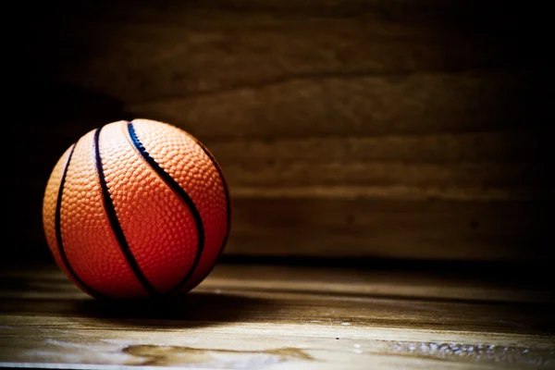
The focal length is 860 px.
Looking at the picture, what's the actual width of the orange basketball near (137, 210), in meters? Reply in plain English.

I'd say 0.069 metres.

How far does the orange basketball near (137, 210) lie from the point of view of this shot, in meters? Reply in plain English.

Its depth is about 0.314 metres.

